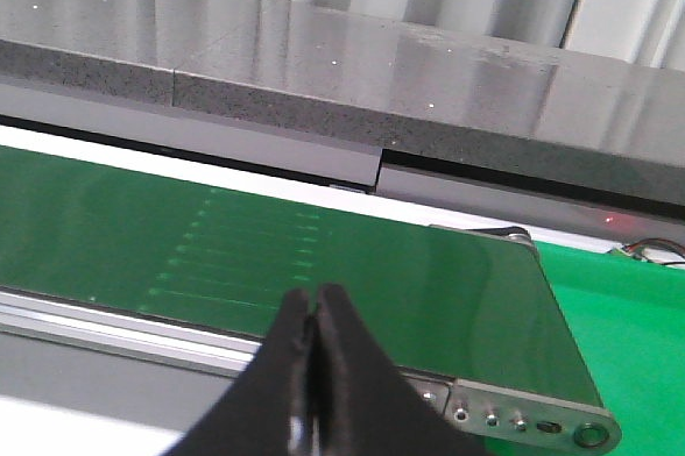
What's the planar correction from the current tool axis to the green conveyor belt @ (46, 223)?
left: 159 mm; down: 75 mm
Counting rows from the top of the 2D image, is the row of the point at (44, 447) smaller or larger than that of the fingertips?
larger
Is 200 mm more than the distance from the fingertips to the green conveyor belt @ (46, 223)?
no
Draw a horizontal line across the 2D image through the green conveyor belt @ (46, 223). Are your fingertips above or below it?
below
